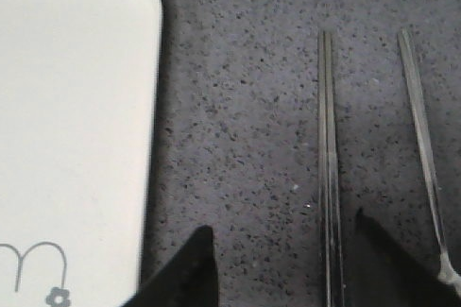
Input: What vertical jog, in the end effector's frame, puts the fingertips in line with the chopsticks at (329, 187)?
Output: Down: 4.4 centimeters.
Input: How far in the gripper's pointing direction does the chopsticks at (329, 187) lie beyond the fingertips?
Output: 12.1 centimeters.
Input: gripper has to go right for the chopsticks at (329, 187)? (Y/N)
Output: Y.
